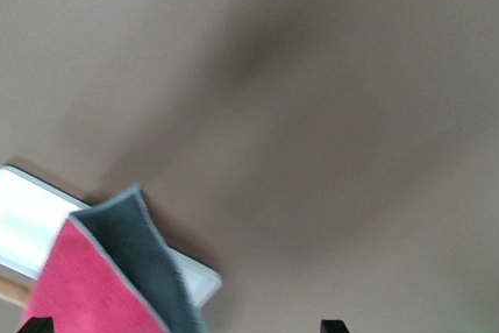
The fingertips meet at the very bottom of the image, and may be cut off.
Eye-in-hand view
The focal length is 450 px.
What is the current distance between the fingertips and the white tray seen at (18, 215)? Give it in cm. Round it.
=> Estimated at 32 cm.
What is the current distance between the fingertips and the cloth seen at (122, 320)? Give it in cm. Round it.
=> Estimated at 22 cm.
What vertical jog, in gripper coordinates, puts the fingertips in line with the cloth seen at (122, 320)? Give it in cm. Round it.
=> The gripper should go 9 cm down.
